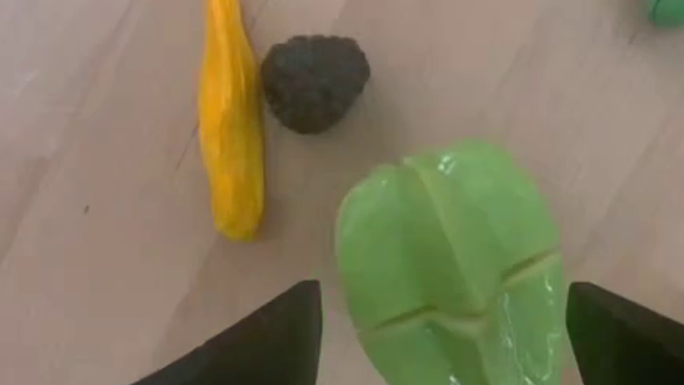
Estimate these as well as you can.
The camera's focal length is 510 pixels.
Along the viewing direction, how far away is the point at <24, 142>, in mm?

139 mm

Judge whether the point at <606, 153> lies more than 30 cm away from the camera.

no

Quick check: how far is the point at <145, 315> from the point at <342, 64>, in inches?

3.5 in

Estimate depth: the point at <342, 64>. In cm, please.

12.1 cm

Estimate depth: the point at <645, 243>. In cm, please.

14.3 cm

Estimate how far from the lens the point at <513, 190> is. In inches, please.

4.3 in

